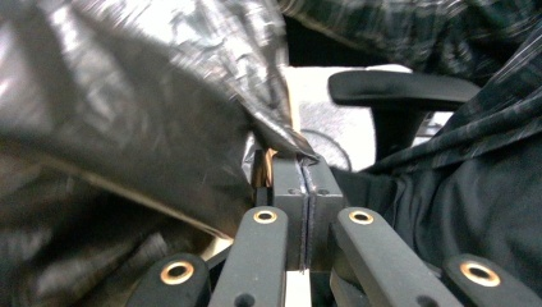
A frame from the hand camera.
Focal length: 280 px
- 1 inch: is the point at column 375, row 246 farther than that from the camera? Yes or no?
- yes
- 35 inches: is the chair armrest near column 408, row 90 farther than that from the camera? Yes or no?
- no
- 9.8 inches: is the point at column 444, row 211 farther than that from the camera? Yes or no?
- yes
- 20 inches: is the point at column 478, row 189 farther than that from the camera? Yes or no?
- no
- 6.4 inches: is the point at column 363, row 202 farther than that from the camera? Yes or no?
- yes
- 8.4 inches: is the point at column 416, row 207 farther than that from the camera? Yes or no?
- yes
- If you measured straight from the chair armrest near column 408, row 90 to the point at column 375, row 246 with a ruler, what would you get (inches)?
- ~17.4 inches
